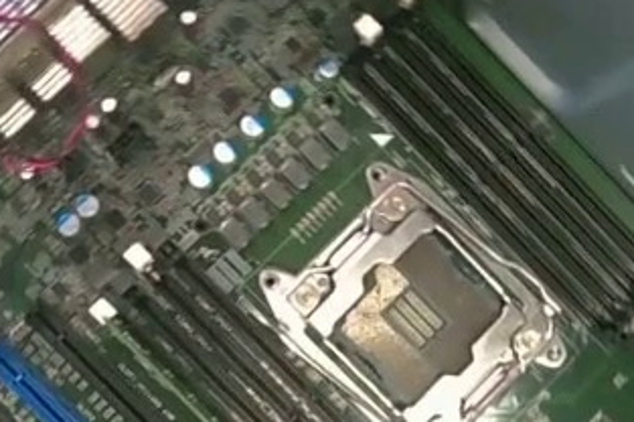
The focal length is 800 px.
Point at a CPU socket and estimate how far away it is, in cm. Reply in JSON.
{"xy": [412, 311], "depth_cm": 29.5}
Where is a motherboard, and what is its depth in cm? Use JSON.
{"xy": [321, 291], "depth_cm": 29.3}
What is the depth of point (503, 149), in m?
0.30
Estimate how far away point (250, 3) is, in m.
0.30
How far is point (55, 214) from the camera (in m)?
0.29
